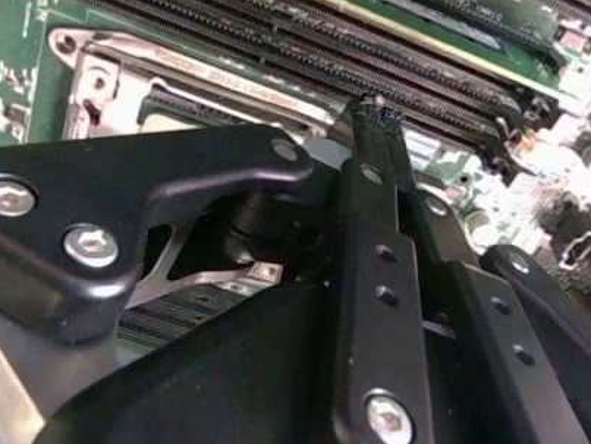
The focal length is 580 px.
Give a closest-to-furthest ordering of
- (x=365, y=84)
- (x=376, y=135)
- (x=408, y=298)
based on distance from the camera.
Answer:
(x=408, y=298) → (x=376, y=135) → (x=365, y=84)

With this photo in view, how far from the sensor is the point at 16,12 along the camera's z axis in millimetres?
160

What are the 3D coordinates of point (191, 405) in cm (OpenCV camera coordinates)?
(-1.1, 2.0, 6.5)

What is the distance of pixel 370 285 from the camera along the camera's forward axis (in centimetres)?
8.4

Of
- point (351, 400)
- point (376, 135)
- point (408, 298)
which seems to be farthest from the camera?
point (376, 135)

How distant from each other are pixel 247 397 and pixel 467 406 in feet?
0.10

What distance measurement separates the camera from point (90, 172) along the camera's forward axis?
84 millimetres

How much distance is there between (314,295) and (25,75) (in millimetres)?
130

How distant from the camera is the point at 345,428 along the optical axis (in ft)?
0.20

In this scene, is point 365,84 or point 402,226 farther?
point 365,84

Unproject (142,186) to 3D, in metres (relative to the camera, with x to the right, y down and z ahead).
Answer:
(-0.022, -0.005, 0.086)

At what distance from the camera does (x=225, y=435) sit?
0.06m

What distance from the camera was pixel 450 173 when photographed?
18.1 cm

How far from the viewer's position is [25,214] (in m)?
0.07

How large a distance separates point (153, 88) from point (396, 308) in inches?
4.43

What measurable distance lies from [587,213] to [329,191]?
110mm

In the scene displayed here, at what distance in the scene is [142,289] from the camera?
9.6 cm

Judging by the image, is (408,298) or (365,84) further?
(365,84)

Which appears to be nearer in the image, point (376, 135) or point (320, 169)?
point (320, 169)

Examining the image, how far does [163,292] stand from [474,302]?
52 mm

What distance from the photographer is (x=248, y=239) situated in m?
0.11

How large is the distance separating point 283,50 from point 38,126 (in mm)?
82

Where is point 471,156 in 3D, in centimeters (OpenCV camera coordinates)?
(5.5, -2.1, 17.7)
